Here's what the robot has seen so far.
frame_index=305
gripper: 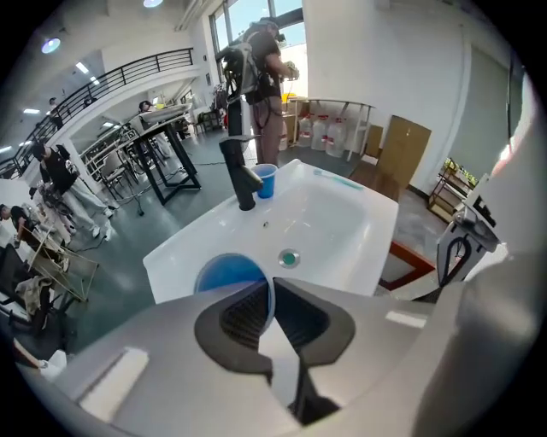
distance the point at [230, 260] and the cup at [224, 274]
18 millimeters.
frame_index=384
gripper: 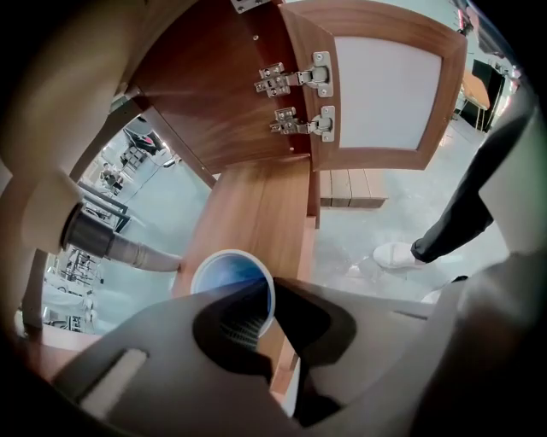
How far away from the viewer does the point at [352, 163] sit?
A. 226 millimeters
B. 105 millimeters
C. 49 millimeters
A
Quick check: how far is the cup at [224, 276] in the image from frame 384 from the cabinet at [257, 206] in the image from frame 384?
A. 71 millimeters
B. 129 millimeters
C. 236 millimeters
B
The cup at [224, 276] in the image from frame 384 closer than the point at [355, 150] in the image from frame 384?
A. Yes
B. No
A
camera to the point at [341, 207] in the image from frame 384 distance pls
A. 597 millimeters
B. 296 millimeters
A
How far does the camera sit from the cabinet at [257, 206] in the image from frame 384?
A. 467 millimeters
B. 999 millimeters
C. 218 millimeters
C
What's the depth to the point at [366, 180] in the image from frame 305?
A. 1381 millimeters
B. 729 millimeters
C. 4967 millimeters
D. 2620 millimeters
A
